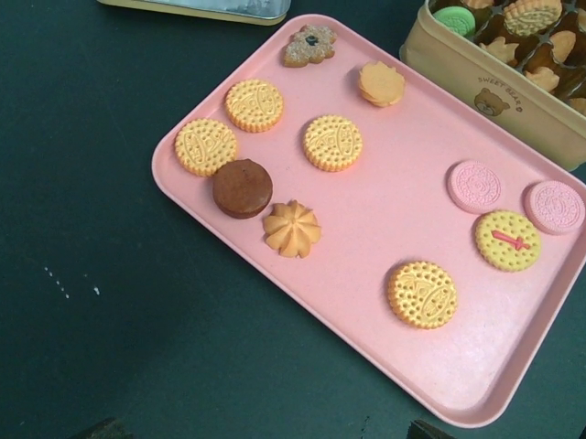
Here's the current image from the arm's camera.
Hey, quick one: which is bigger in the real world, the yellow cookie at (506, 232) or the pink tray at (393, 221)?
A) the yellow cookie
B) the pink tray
B)
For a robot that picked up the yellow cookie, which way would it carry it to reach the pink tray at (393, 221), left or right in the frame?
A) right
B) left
B)
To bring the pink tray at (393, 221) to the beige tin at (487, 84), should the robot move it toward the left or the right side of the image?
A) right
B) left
A)
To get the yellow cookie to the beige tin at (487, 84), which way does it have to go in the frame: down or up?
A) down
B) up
B)
